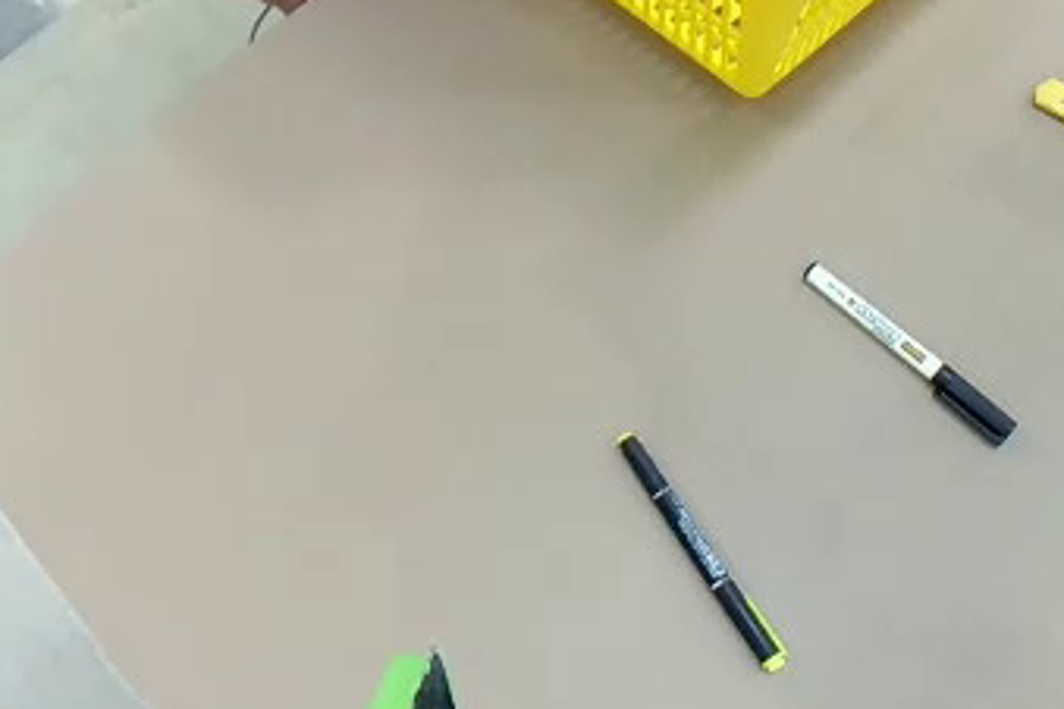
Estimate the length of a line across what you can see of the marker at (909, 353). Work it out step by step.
Physical size ≈ 13.7 cm
Edges: (808, 267), (1007, 436)
Apparent size = √((1007 − 808)² + (436 − 267)²) = 261 px
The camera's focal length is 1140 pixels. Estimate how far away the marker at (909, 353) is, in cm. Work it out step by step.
Distance = focal length × physical size / apparent size = 1140 × 13.7 / 261 = 59.8 cm
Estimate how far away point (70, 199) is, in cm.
58.3
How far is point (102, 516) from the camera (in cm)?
50.8
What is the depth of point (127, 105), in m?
1.643
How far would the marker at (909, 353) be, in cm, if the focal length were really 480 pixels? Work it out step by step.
Distance = focal length × physical size / apparent size = 480 × 13.7 / 261 = 25.2 cm
